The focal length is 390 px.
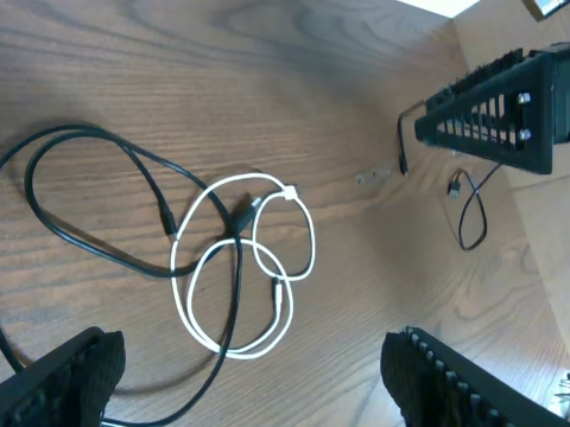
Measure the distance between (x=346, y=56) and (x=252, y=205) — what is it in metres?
0.313

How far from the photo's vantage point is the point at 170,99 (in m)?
0.346

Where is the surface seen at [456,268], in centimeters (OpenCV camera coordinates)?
(27.3, 8.8, 63.6)

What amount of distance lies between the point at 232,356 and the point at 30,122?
24.1cm

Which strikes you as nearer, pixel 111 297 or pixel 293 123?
pixel 111 297

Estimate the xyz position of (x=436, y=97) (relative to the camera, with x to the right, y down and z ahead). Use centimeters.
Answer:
(13.2, -10.2, 34.8)

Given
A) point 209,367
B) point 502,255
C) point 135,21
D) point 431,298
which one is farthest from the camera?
point 502,255

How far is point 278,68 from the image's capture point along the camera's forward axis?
46.0 centimetres

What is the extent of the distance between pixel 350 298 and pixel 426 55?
0.552 meters

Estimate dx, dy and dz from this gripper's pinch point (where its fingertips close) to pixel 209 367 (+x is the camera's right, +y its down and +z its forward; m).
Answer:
(-0.054, 0.093, 0.218)

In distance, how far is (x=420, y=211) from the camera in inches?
23.79

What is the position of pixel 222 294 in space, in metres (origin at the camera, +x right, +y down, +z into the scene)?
(-0.055, 0.071, 0.336)

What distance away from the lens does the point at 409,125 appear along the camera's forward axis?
0.645 meters

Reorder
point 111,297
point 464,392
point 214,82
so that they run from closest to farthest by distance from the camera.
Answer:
point 464,392 → point 111,297 → point 214,82

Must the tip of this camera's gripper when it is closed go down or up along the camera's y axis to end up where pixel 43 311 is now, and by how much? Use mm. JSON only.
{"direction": "down", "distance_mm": 31}

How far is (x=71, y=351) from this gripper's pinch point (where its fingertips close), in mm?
41

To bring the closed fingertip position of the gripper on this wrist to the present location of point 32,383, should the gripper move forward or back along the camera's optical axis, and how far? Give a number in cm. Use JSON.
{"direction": "back", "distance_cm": 3.2}

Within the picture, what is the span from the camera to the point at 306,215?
0.430 metres

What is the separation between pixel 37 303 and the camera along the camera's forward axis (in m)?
0.240

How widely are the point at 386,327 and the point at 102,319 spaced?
0.338 meters

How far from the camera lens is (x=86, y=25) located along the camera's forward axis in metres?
0.307

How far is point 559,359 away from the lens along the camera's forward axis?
84.8cm

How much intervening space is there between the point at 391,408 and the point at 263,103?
37.8 centimetres

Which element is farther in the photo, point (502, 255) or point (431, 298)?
point (502, 255)

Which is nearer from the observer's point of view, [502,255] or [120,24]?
[120,24]

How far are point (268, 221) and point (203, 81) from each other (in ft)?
0.506

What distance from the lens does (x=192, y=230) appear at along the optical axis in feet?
1.087
